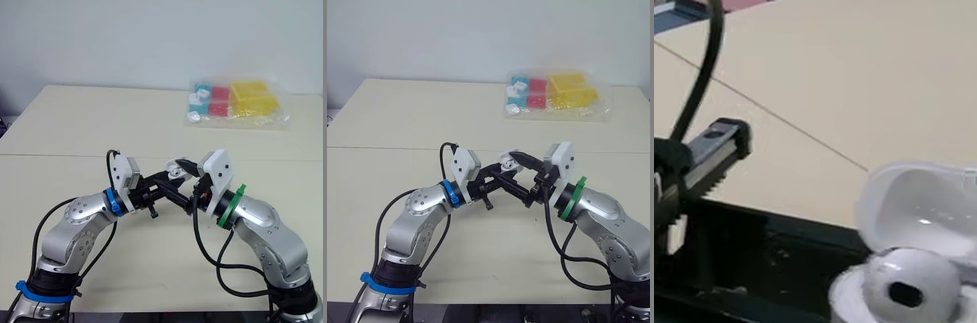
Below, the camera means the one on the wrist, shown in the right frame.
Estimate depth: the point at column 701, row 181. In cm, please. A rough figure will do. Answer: 15
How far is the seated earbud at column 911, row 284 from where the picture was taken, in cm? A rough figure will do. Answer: 10
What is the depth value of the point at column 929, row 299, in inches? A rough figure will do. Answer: 4
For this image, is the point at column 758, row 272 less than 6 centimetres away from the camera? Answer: No.
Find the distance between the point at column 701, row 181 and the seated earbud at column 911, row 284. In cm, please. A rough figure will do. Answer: 7
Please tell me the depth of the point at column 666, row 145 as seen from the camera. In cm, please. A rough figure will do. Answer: 14
